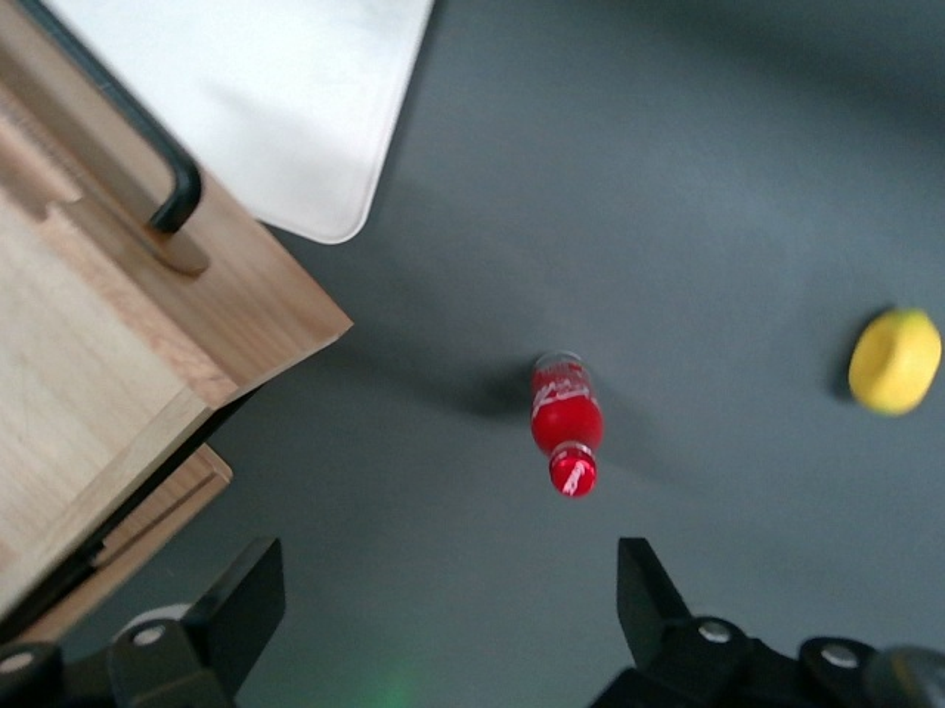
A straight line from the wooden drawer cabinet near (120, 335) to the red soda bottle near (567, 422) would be 26.1 cm long.
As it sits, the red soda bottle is 18.8 cm tall.
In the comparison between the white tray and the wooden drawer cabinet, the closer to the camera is the wooden drawer cabinet.
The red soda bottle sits 38.3 cm from the camera.
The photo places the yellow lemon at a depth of 44.0 cm.
